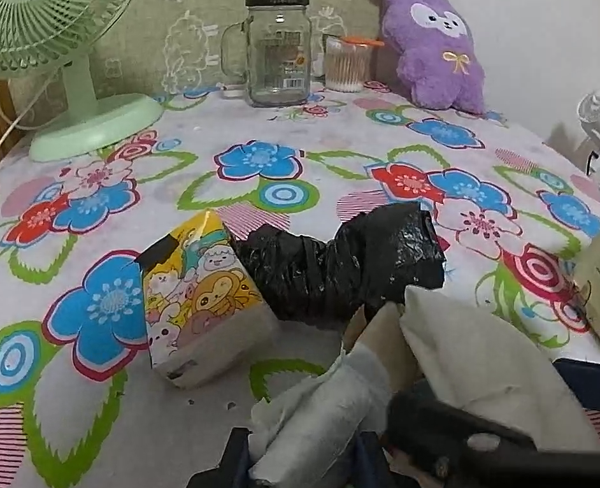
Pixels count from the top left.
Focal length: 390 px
Q: Is point (310, 383) farther from the camera than point (209, 311), or is it the other way around? Use a full sentence.
A: Of point (310, 383) and point (209, 311), the one with the larger depth is point (209, 311).
Q: Is point (562, 293) farther from the camera than point (50, 97), or is it the other way around? Use a full sentence.
A: Of point (562, 293) and point (50, 97), the one with the larger depth is point (50, 97).
Q: Is point (16, 204) farther from the camera than point (25, 98), or is it the other way around? Use a full sentence.
A: Of point (16, 204) and point (25, 98), the one with the larger depth is point (25, 98).
